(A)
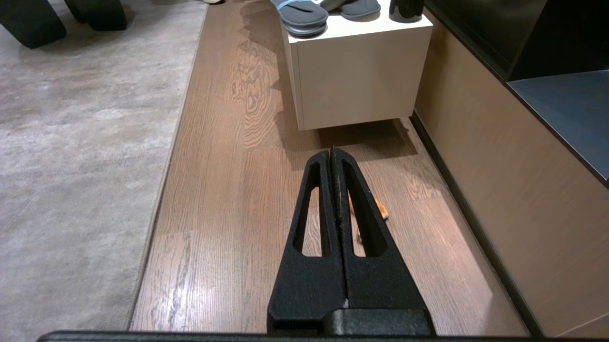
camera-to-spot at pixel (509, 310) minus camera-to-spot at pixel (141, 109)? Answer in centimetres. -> -60.0
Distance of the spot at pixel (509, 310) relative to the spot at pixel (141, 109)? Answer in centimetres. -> 143.4
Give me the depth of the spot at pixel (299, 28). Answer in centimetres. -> 78.1
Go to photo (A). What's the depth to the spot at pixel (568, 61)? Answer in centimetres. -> 62.3
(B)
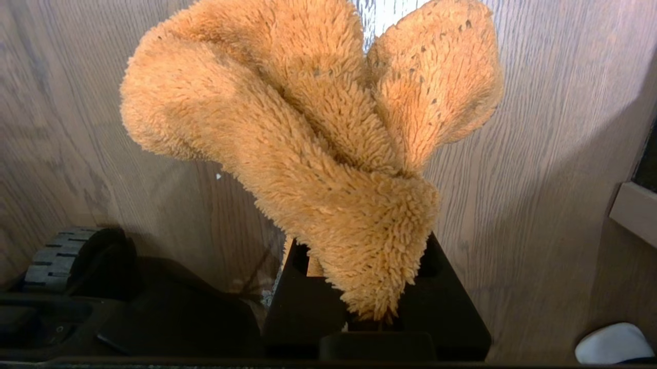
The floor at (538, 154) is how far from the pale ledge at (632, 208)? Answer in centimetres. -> 15.5
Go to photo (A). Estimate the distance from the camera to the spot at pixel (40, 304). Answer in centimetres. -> 76.3
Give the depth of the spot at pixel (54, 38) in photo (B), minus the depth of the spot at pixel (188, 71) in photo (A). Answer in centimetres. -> -108.0
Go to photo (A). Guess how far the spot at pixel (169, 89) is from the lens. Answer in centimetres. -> 138.9
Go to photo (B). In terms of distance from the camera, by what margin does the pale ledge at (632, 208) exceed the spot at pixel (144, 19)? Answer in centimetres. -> 7.2
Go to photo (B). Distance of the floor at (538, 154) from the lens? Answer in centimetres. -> 46.6
